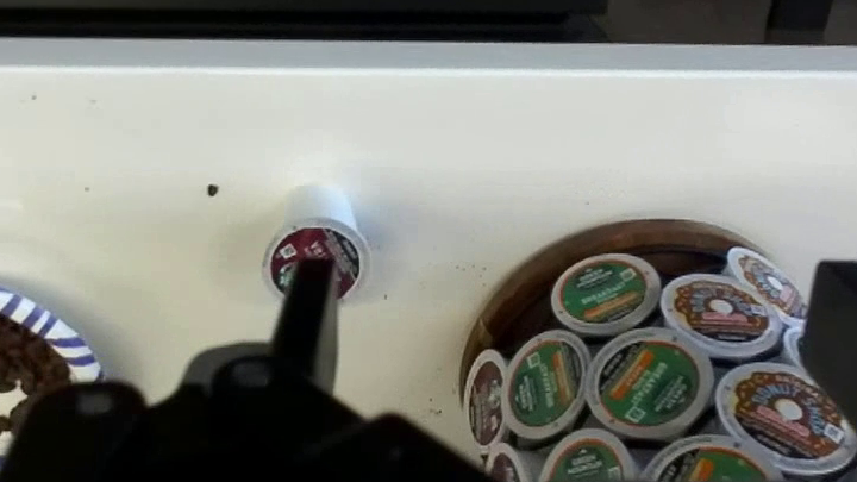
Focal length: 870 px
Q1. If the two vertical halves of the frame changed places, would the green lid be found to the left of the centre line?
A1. yes

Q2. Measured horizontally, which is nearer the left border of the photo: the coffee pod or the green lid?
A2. the coffee pod

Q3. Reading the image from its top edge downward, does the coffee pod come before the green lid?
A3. yes

